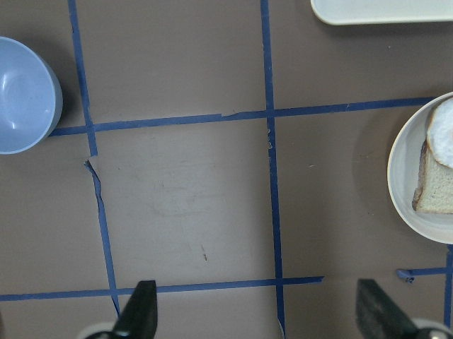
Relative to the plate near [433, 226], is steering to the right a move toward or away from it?
toward
Which side of the bread near [433, 195] do I put my fingers on to slide it closer to the gripper, right or left, in the camera view?
right
